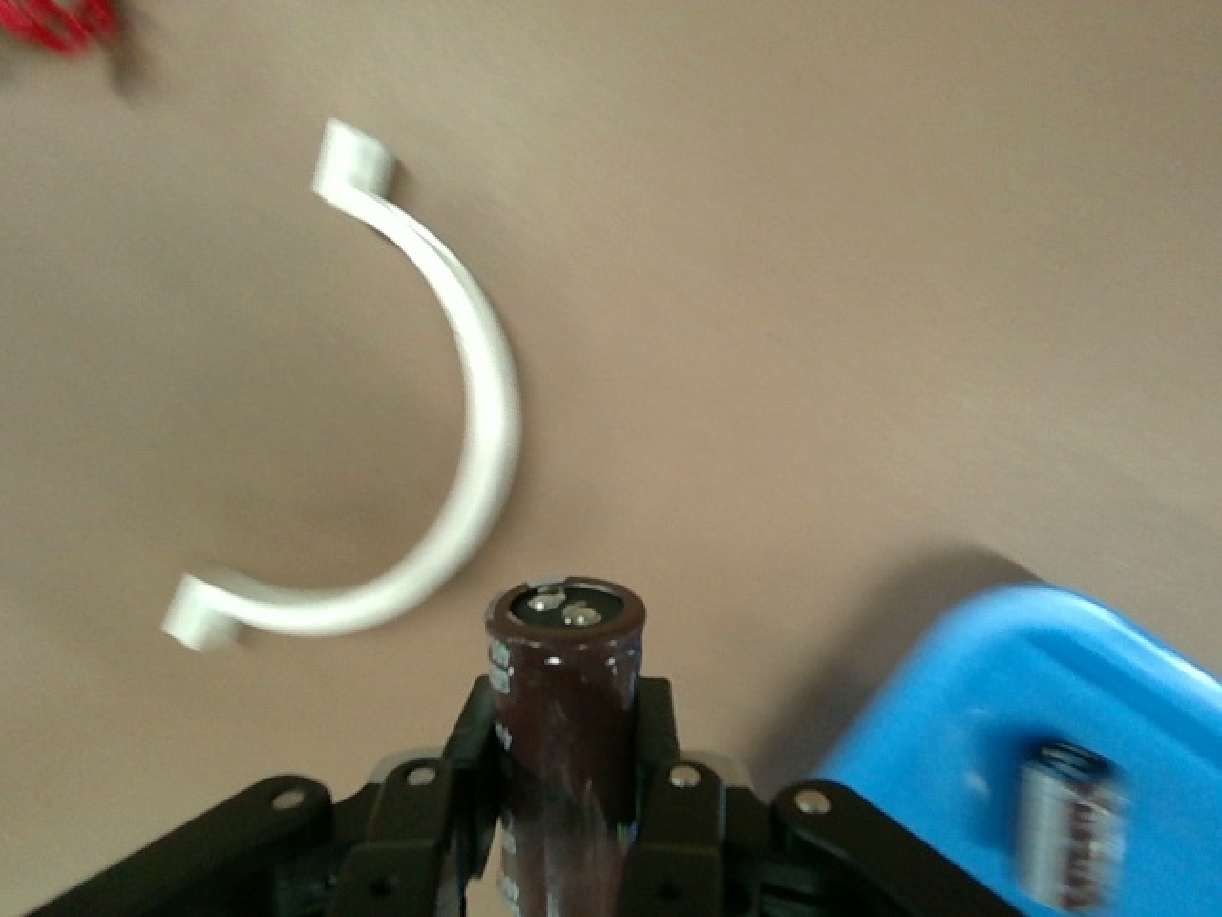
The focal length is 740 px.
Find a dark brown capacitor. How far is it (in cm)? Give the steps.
Location: (568, 686)
Edges: (503, 746), (634, 746)
Size in pixels = 634 - 503 = 131 px
True size ≈ 2.4 cm
Distance = focal length · true size / size in pixels = 740 · 2.4 / 131 = 13.6 cm
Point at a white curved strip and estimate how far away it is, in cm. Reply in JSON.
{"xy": [493, 425], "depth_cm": 25.3}
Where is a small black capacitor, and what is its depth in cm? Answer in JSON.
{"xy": [1070, 820], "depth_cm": 23.6}
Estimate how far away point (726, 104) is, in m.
0.25
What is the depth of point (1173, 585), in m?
0.25
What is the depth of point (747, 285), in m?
0.26
